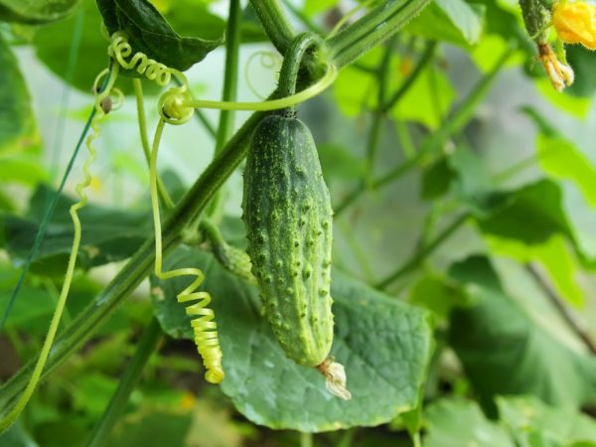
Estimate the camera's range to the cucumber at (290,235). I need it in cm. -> That's 37.3 centimeters.
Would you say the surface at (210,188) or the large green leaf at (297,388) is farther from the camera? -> The large green leaf at (297,388) sits farther back.
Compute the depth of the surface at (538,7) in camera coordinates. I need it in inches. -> 15.3 inches.
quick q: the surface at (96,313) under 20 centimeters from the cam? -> no
